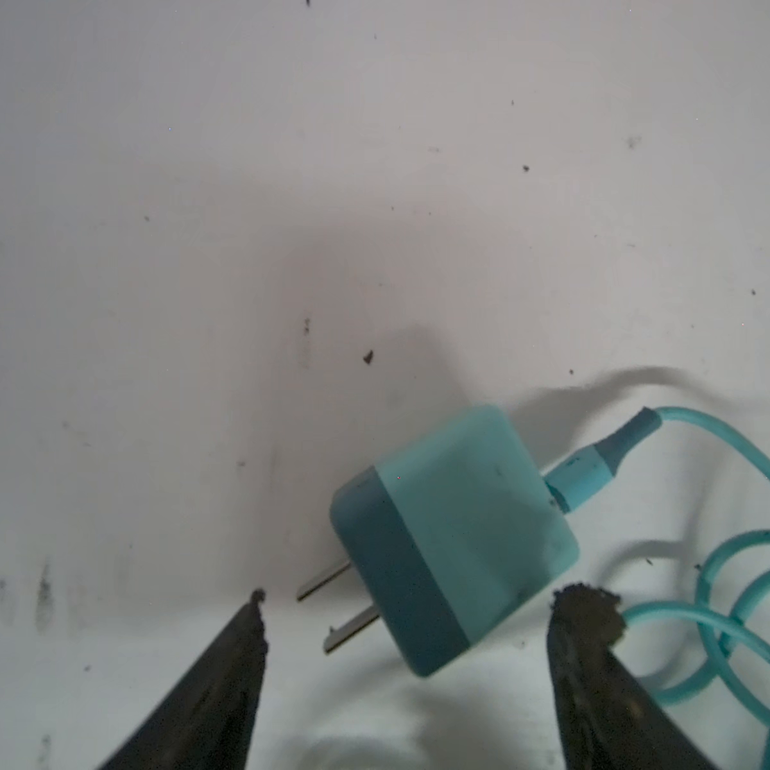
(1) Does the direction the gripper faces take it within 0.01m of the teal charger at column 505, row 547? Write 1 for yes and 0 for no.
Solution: 0
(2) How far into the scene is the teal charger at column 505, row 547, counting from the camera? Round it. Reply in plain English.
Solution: The teal charger at column 505, row 547 sits about 0.09m away.
